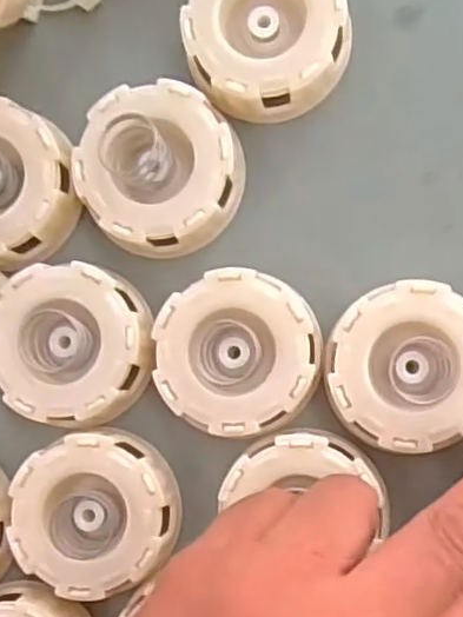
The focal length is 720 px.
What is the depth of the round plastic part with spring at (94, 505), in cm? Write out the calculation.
Edges: (10, 515), (180, 515)
Physical size ≈ 6.5 cm
Size in the image = 180 - 10 = 170 px
Distance = focal length · physical size / size in the image = 720 · 6.5 / 170 = 27.5 cm
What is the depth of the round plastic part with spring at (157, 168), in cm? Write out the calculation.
Edges: (159, 79), (157, 258)
Physical size ≈ 6.8 cm
Size in the image = √((159 - 157)² + (258 - 79)²) = 179 px
Distance = focal length · physical size / size in the image = 720 · 6.8 / 179 = 27.4 cm
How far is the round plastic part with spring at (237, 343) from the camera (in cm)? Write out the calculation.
Edges: (237, 267), (237, 438)
Physical size ≈ 6.5 cm
Size in the image = 438 - 267 = 171 px
Distance = focal length · physical size / size in the image = 720 · 6.5 / 171 = 27.4 cm
